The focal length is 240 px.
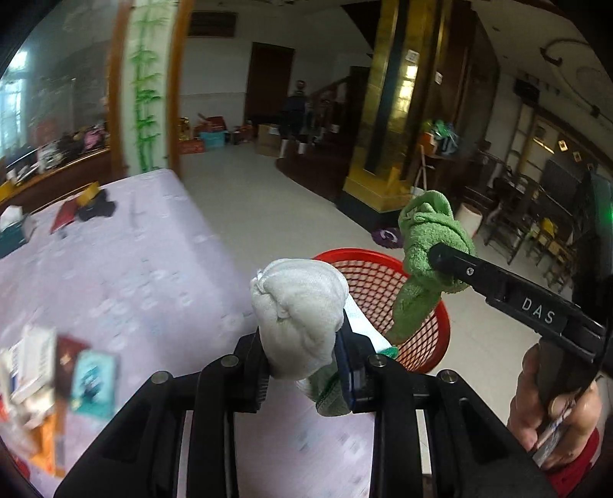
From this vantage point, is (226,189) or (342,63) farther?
(342,63)

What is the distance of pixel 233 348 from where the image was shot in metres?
0.226

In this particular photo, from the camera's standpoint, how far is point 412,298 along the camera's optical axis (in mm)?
156

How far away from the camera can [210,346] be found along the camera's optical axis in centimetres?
22.4

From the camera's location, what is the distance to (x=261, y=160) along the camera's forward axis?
322.6 centimetres

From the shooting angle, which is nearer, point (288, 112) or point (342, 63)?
point (288, 112)

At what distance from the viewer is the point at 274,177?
271.7 cm

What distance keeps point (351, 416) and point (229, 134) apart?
4431 mm

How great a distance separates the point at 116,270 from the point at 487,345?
1.802m

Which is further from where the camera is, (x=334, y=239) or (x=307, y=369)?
(x=334, y=239)

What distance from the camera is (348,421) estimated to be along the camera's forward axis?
17.6 centimetres

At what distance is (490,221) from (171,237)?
3597mm

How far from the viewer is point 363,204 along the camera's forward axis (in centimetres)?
199.1

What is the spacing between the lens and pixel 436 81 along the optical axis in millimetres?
1315

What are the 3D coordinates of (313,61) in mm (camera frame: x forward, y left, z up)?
(3795, -186, 4160)

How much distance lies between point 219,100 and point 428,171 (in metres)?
3.742

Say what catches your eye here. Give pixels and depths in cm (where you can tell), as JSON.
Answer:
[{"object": "lilac table", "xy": [127, 276], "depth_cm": 28.0}, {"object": "red mesh basket", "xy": [368, 280]}]

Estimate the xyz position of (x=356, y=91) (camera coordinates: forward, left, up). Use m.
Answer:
(2.748, -0.731, 2.348)
